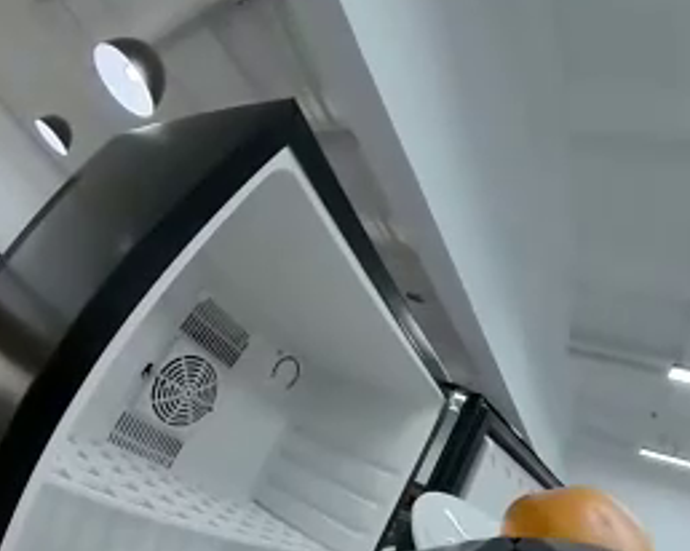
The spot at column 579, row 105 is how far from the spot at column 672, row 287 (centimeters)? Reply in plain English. The Euclidean distance from the spot at column 672, row 287 to the spot at column 579, row 105 measures 166 cm.
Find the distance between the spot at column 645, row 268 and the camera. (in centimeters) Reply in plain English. Seen from the camera, the spot at column 645, row 268 lies at a depth of 256 cm.
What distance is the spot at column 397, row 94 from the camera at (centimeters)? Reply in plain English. From the lens, the spot at column 397, row 94 is about 141 cm away.
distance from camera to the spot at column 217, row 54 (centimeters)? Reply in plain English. The photo places the spot at column 217, row 54 at a depth of 343 cm.
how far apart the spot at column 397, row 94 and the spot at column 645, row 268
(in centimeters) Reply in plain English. Measured point to point, the spot at column 397, row 94 and the spot at column 645, row 268 are 248 cm apart.
